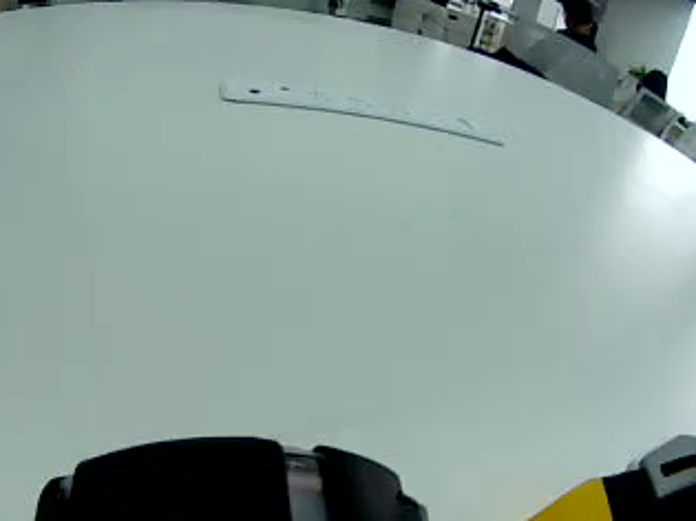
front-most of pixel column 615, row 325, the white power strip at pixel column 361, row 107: pixel column 615, row 325
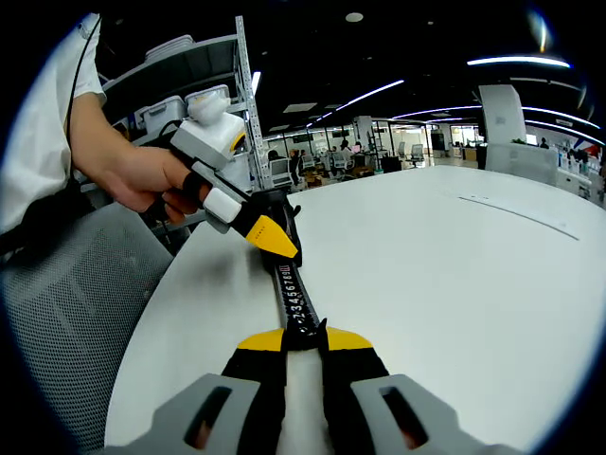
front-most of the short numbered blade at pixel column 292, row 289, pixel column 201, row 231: short numbered blade at pixel column 292, row 289
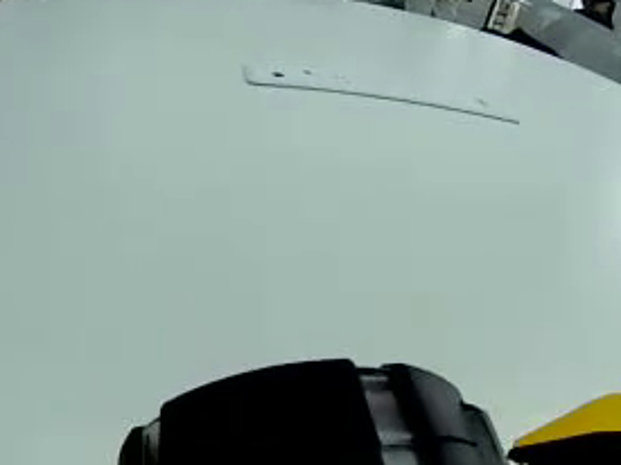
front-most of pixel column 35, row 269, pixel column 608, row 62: pixel column 35, row 269
